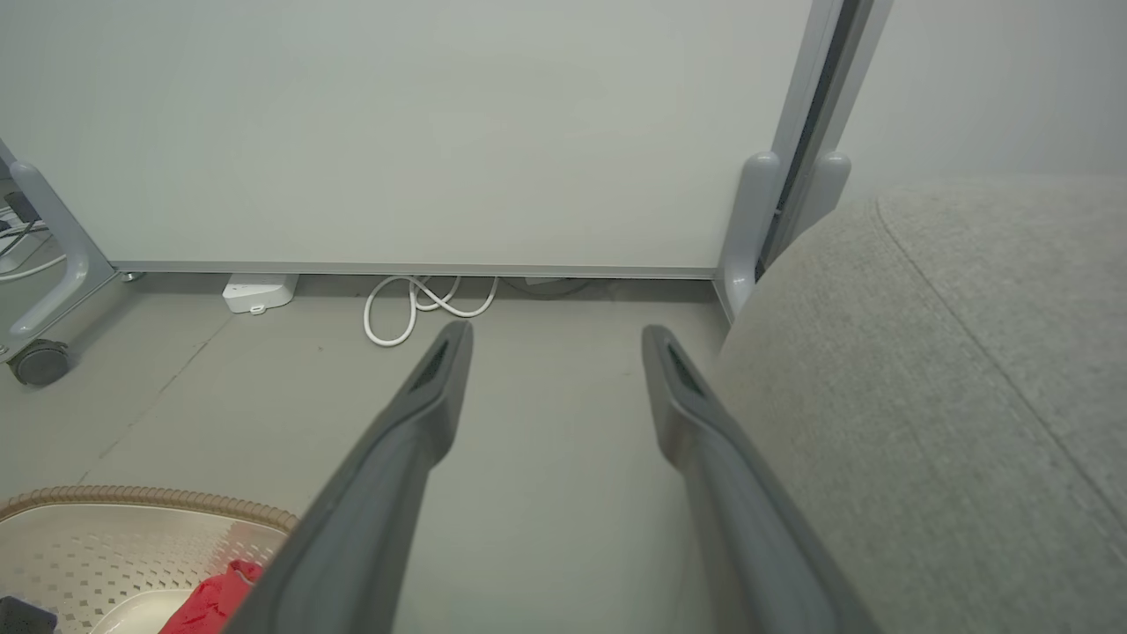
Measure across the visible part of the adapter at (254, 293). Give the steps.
True size ≈ 10.3 cm
Edges: (222, 293), (293, 295)
Size in the image = √((293 − 222)² + (295 − 293)²) = 71 px
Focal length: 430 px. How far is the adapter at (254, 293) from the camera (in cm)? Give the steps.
Depth = focal length × true size ÷ size in the image = 430 × 10.3 ÷ 71 = 62.4 cm
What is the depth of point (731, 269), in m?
0.58
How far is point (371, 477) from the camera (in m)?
0.07
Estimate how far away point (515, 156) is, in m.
0.50
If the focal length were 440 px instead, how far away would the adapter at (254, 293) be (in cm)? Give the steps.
Depth = focal length × true size ÷ size in the image = 440 × 10.3 ÷ 71 = 63.8 cm
